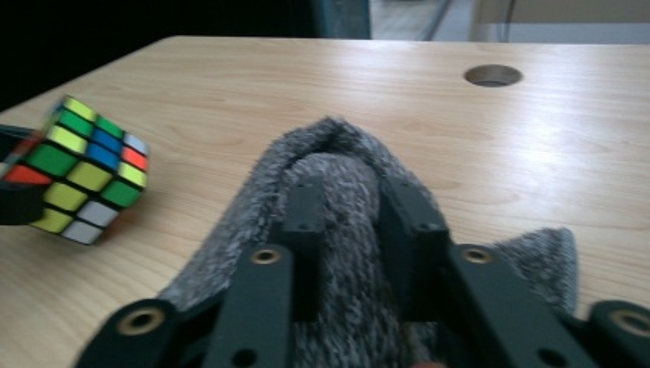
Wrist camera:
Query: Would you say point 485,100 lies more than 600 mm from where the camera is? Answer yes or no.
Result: no
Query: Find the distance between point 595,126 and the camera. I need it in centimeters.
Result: It's roughly 23.2 cm from the lens.
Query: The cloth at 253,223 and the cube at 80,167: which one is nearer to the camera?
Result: Pretty sure it's the cloth.
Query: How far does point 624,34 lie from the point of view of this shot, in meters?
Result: The camera is 1.407 m from point 624,34.
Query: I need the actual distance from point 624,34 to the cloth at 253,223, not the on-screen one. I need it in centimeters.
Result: Straight line: 194.7 cm.
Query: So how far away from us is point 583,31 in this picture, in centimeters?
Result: About 134.7 cm from the camera.
